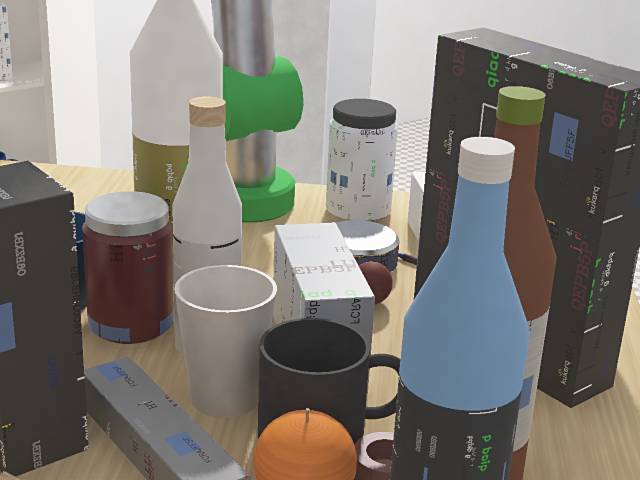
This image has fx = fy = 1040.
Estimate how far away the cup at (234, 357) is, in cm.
86.0
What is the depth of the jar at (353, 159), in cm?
122.9
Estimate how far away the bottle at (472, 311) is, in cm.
61.1
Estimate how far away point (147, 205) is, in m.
0.937
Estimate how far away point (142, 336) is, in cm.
94.8
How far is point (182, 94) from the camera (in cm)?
96.8
